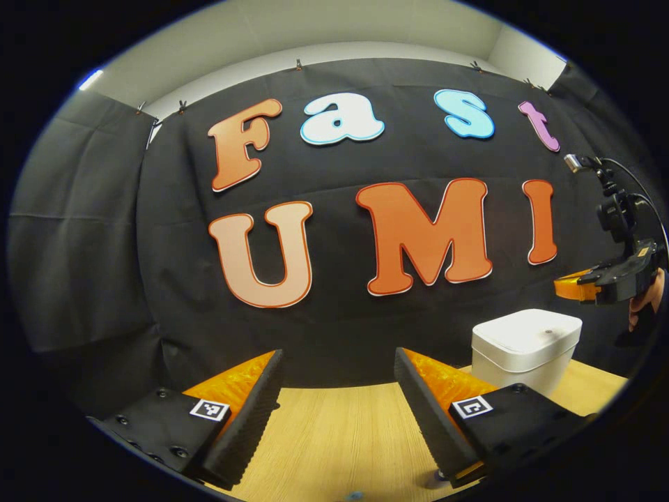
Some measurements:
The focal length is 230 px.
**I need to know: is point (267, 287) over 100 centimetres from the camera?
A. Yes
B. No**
B

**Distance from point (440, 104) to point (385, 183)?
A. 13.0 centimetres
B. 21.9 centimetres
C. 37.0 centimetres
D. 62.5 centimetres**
C

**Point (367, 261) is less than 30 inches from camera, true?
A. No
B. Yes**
B

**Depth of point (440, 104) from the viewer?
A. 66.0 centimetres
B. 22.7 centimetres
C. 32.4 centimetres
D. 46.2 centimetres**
D

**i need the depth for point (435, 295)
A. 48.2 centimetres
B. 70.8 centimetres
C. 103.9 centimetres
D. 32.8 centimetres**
A

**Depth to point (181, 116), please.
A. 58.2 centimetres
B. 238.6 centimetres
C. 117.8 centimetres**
A

